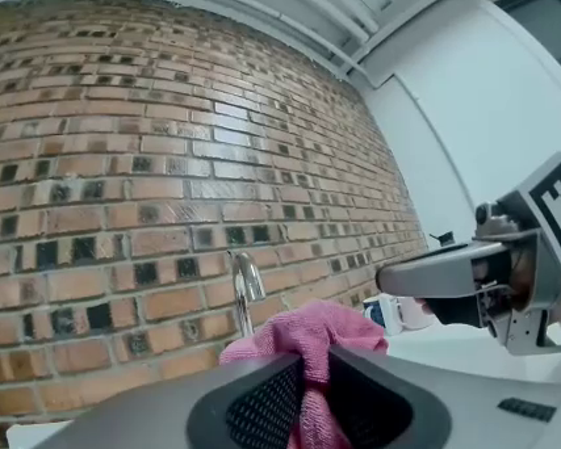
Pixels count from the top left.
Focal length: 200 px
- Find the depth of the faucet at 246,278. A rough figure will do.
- The depth is 25cm.
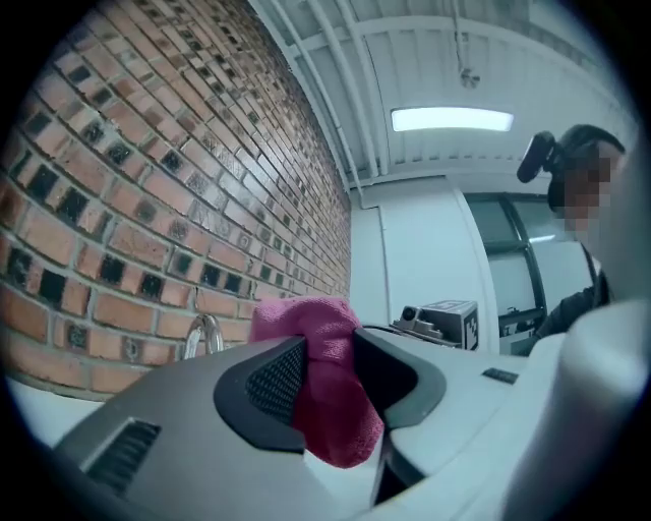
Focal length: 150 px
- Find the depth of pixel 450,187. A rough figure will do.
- The depth is 156cm.
